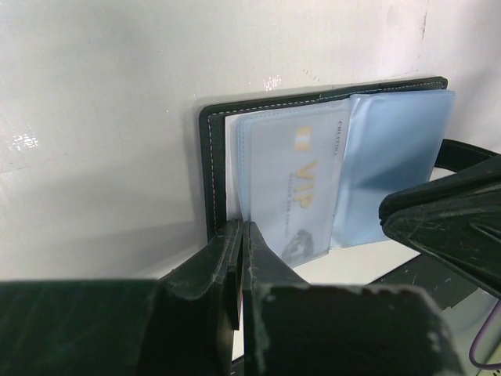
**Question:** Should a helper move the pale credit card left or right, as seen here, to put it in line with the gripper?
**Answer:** left

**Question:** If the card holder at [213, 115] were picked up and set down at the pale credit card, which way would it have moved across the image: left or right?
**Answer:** right

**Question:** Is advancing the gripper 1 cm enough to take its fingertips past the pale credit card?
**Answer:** No

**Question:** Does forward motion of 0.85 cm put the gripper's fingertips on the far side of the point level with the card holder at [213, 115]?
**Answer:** No

